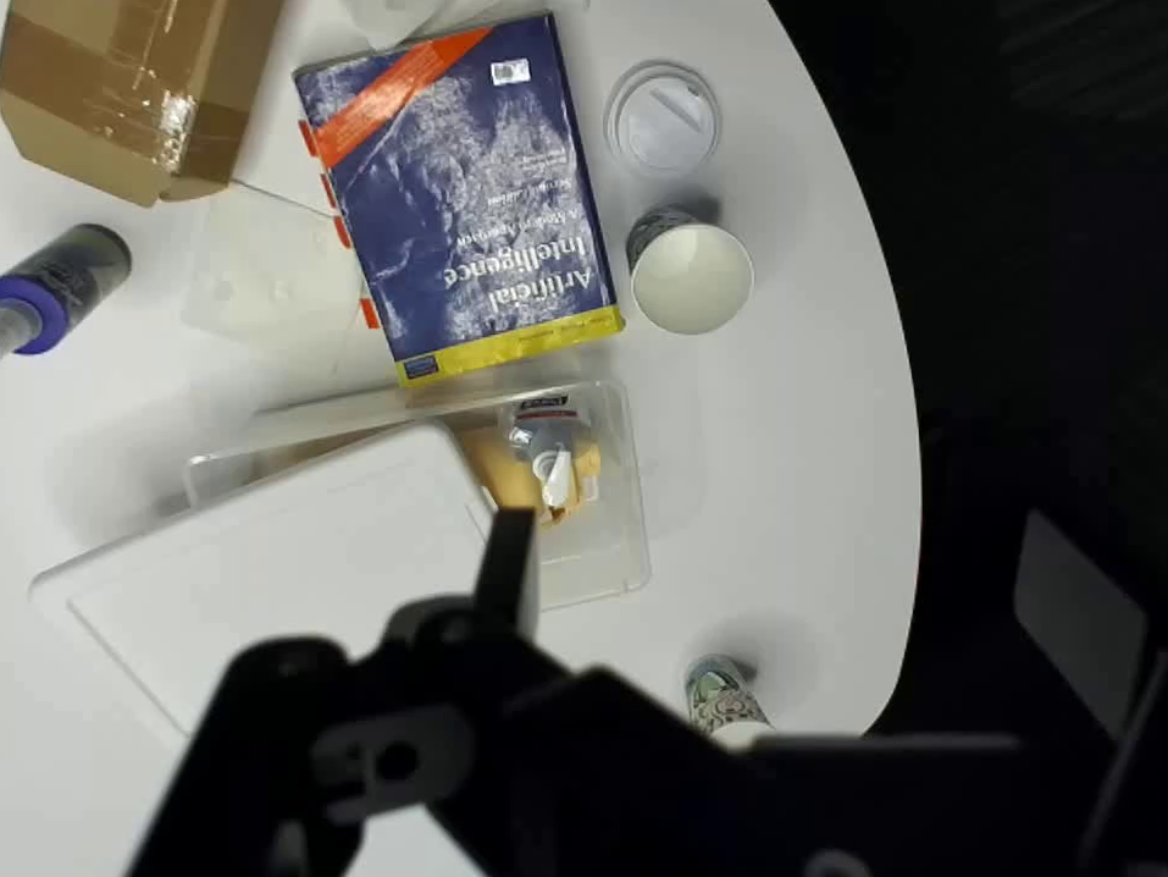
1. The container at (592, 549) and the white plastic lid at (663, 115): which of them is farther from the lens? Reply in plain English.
The container is more distant.
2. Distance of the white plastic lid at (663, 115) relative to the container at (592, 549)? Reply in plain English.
Best guess: 383 mm.
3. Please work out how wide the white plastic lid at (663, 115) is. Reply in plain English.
About 87 mm, judging by the image.
